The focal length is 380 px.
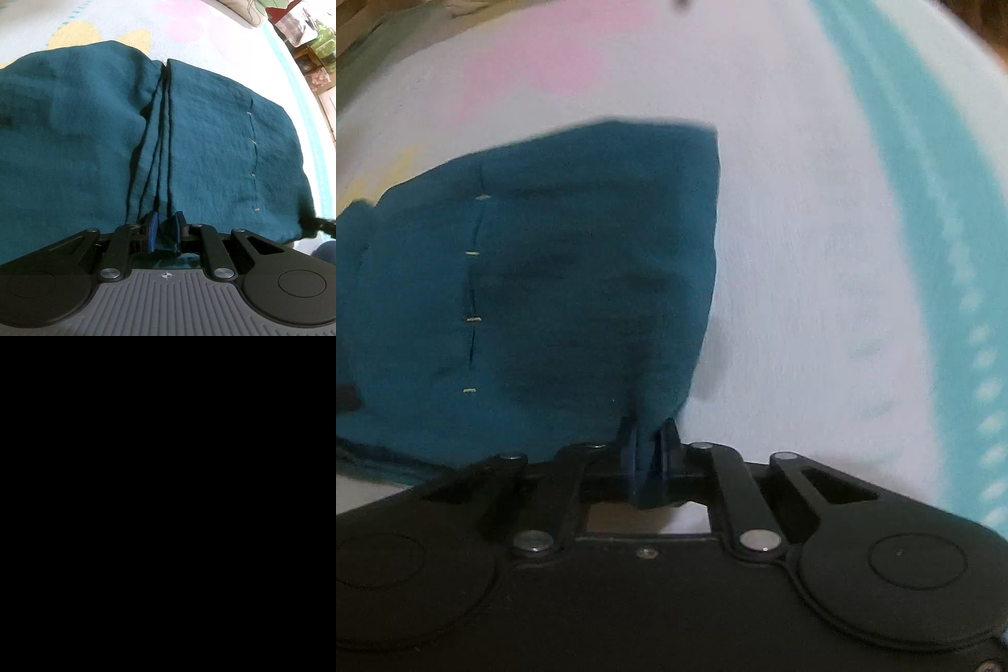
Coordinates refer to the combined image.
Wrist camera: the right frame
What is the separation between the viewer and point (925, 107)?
20.5 cm

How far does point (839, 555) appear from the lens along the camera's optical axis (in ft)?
0.165

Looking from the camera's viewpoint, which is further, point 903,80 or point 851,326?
point 903,80

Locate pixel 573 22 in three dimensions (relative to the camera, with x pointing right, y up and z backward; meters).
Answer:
(-0.101, 0.342, -0.304)

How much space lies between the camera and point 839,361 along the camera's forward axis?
16.4 centimetres

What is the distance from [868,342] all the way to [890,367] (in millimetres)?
16

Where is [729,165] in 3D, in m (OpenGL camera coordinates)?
(0.033, 0.096, -0.201)

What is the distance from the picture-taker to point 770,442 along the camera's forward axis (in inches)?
6.23

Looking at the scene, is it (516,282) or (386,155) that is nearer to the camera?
(516,282)

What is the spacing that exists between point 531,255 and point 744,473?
0.147 metres

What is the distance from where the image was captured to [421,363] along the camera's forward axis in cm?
17.2

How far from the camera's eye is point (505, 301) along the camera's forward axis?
0.574 feet

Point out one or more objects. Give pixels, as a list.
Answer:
- turquoise border band (956, 258)

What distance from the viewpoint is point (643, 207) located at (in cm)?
16.8

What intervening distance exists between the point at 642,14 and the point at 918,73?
0.876ft

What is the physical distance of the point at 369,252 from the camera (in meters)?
0.196

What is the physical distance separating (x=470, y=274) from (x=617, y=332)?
0.307ft

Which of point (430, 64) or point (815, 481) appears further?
point (430, 64)
